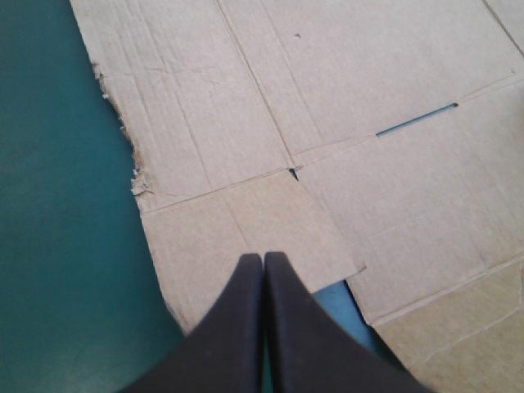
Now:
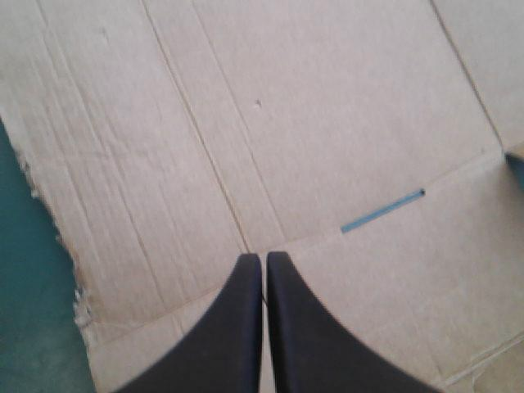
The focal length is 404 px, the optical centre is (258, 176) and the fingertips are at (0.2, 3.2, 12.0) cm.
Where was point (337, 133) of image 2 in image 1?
[371, 57]
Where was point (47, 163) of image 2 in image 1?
[117, 74]
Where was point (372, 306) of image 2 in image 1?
[408, 197]
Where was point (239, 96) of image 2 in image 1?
[281, 30]
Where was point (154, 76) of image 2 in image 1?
[209, 15]
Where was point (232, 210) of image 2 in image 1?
[273, 117]
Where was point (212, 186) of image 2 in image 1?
[256, 98]
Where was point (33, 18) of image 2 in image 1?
out of view
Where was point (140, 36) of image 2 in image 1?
out of view
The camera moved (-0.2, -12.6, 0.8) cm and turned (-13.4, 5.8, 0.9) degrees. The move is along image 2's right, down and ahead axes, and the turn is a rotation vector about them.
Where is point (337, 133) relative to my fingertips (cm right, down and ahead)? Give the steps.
In image 1: (371, 57)
Lens distortion: small
With the camera's turn undone = (371, 57) rotated by (13.4, -5.8, -0.9) degrees = (334, -53)
Disparity in y = -53 - 133 = -186 px
Pixels from centre = -53 - 176 = -229 px
Depth = (focal length × move down - pixels from centre × move ahead) / disparity = (404 × (-12.6) - (-229) × 0.8) / (-186) = (-5090.4 - (-183.2)) / (-186) = -4907.2 / (-186) = 26.4 cm
Right of the camera = (x - centre x) × depth / focal length = (337 - 258) × 26.4 / 404 = 5.2 cm
Down from the camera = (y - centre y) × depth / focal length = (133 - 176) × 26.4 / 404 = -2.8 cm
Offset = (right, down, depth) - fingertips = (5.2, -2.8, 26.4) - (0.2, 3.2, 12.0) = (5.0, -6.0, 14.4) cm
Between the fingers? no
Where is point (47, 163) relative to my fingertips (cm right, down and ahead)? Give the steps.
In image 1: (117, 74)
Lens distortion: small
With the camera's turn undone = (117, 74) rotated by (13.4, -5.8, -0.9) degrees = (50, -39)
Disparity in y = -39 - 163 = -202 px
Pixels from centre = -39 - 176 = -215 px
Depth = (focal length × move down - pixels from centre × move ahead) / disparity = (404 × (-12.6) - (-215) × 0.8) / (-202) = (-5090.4 - (-172)) / (-202) = -4918.4 / (-202) = 24.3 cm
Right of the camera = (x - centre x) × depth / focal length = (47 - 258) × 24.3 / 404 = -12.7 cm
Down from the camera = (y - centre y) × depth / focal length = (163 - 176) × 24.3 / 404 = -0.8 cm
Offset = (right, down, depth) - fingertips = (-12.7, -0.8, 24.3) - (0.2, 3.2, 12.0) = (-12.9, -4.0, 12.3) cm
Between the fingers? no
